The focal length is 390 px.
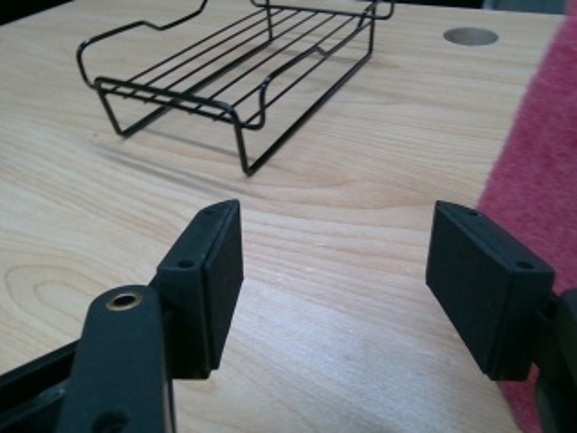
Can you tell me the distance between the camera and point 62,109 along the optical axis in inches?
12.54

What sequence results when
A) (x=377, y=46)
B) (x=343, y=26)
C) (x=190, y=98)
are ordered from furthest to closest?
(x=343, y=26) > (x=377, y=46) > (x=190, y=98)

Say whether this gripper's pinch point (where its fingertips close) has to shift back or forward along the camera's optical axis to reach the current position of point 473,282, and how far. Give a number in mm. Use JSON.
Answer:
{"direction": "back", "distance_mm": 29}

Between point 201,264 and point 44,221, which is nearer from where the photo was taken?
point 201,264

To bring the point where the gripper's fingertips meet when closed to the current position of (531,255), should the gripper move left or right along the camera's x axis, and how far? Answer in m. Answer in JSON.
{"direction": "right", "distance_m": 0.035}

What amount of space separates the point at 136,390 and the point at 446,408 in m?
0.11

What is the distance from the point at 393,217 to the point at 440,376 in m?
0.08

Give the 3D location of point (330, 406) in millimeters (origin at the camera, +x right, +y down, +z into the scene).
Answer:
(15, 65, 132)

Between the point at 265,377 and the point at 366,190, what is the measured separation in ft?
0.37

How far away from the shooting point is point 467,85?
0.29 m

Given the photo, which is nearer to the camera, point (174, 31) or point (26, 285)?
point (26, 285)

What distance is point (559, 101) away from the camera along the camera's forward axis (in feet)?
0.32

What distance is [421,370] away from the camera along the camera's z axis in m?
0.14

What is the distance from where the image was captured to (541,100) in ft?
0.34

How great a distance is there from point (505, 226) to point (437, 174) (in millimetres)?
106

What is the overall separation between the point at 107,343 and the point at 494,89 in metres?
0.31

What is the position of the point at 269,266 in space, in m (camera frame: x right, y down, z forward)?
(-0.008, 0.023, 0.180)

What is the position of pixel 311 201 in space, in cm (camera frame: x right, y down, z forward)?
(1.2, -0.8, 21.0)

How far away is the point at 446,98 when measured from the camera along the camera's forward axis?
0.924 feet

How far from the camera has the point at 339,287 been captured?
0.17m

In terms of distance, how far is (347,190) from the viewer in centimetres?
21.4

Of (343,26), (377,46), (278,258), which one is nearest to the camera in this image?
(278,258)

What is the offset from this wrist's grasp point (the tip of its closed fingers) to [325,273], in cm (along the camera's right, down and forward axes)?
(0.3, 1.7, 6.2)

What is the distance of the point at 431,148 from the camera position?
0.777 feet

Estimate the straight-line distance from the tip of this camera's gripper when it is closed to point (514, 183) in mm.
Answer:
61

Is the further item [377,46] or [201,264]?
[377,46]

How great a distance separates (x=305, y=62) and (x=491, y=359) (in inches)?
12.41
